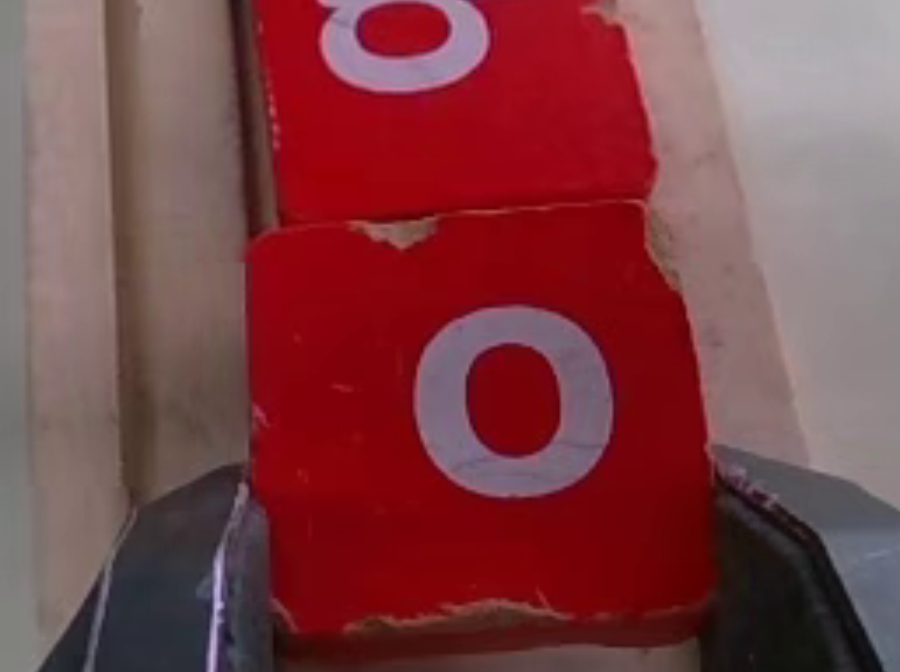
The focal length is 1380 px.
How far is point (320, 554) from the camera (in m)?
0.089
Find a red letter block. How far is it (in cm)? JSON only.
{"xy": [485, 474], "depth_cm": 9.1}
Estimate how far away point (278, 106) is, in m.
0.106
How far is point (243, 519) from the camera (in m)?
0.088
